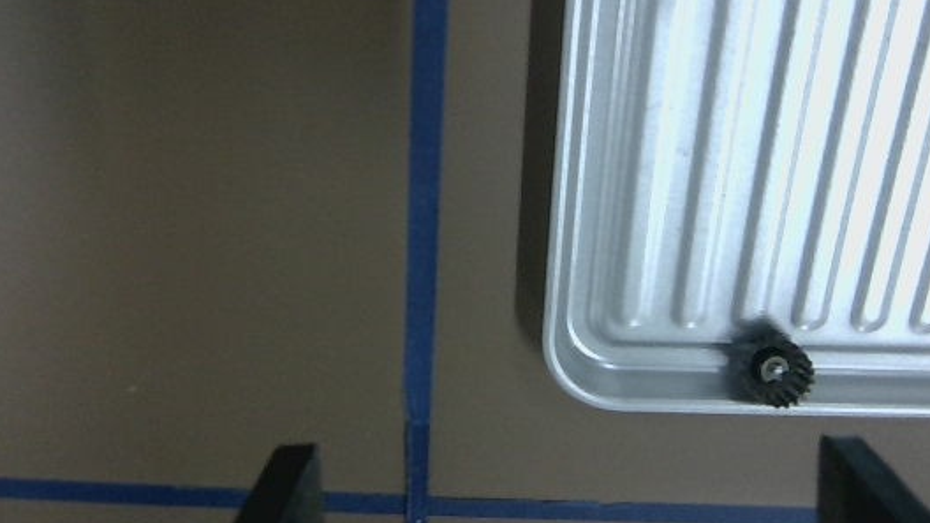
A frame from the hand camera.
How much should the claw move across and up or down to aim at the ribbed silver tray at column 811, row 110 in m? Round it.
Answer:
Right by 0.08 m / up by 0.06 m.
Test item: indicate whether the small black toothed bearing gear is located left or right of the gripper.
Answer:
Right.
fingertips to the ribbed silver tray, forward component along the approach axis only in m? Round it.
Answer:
Around 0.09 m.
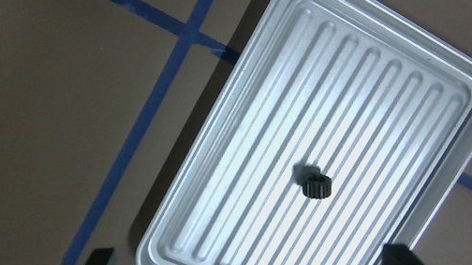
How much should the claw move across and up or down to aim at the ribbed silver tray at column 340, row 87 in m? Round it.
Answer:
Right by 0.08 m / up by 0.05 m.
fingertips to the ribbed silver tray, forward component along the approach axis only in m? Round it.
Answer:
Around 0.17 m.
